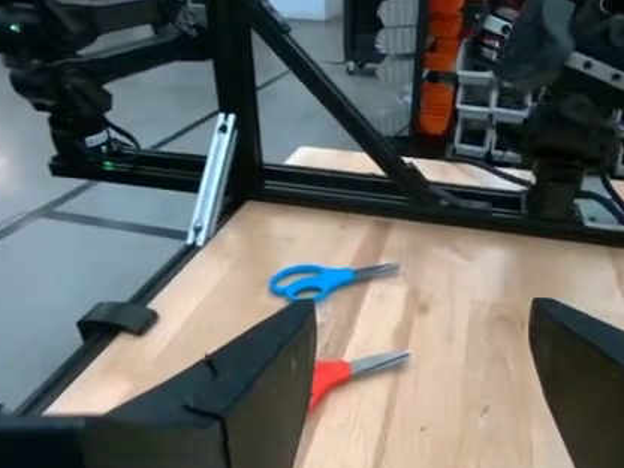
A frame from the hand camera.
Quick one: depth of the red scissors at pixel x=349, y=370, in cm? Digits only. 35.7
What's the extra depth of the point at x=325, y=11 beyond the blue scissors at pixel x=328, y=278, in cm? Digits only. 472.8
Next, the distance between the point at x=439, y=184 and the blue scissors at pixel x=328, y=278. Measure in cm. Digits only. 22.4
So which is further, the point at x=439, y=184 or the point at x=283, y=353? point at x=439, y=184
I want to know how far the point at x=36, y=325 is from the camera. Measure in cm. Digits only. 178.5
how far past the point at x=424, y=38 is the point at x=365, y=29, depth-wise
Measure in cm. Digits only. 172.4
